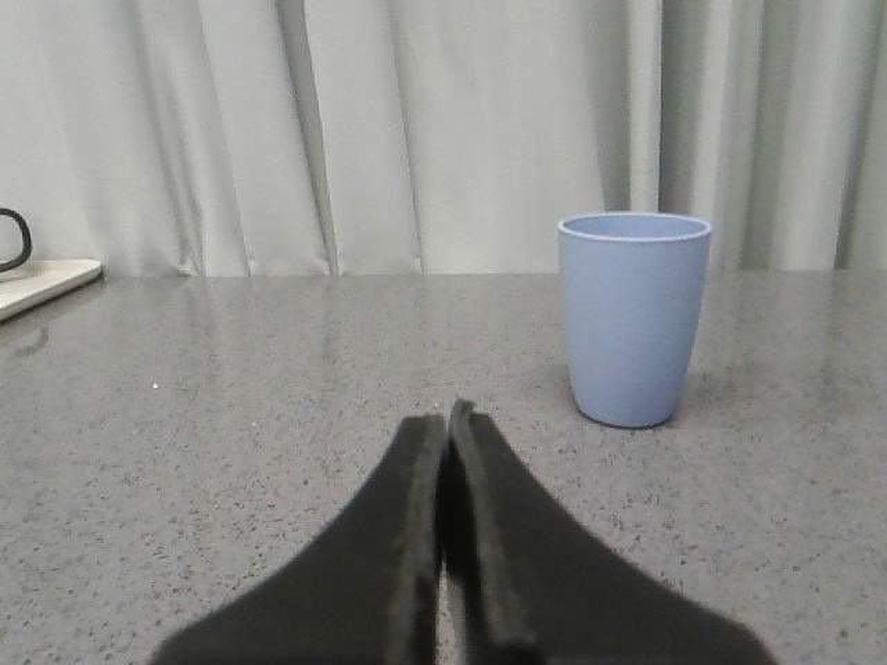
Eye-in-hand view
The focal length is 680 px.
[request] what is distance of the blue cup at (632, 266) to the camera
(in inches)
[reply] It's about 13.0 inches away.
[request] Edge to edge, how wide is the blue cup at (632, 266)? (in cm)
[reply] Somewhere near 6.8 centimetres.
